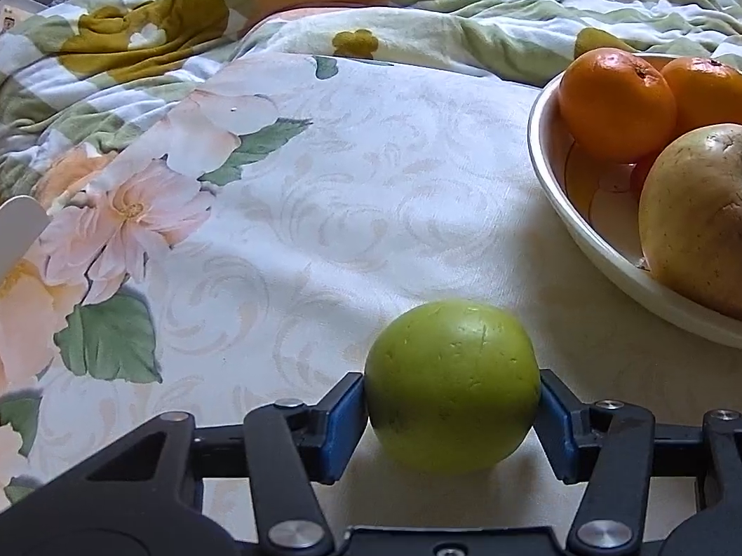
(1) Imagine someone sliding the round green fruit at pixel <452, 377> over to the big yellowish apple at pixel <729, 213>. Right or left, in the image?
Solution: Right.
(2) Looking at the gripper camera image, is the round green fruit at pixel <452, 377> wider than 4.2 inches?
Solution: No.
(3) Compared to the big yellowish apple, is the round green fruit at pixel <452, 377> down or up on screen?
Solution: Down.
